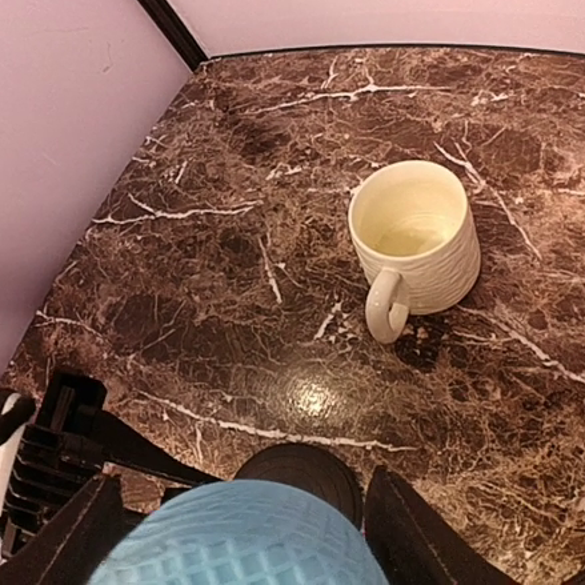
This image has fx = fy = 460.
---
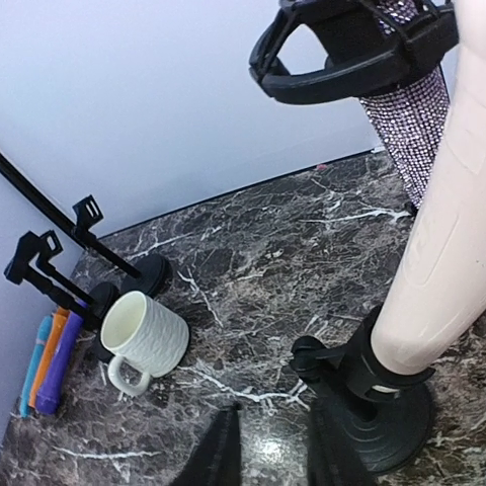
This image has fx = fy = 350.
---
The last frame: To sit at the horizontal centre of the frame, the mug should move right.
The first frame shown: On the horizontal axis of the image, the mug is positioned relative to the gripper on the right.
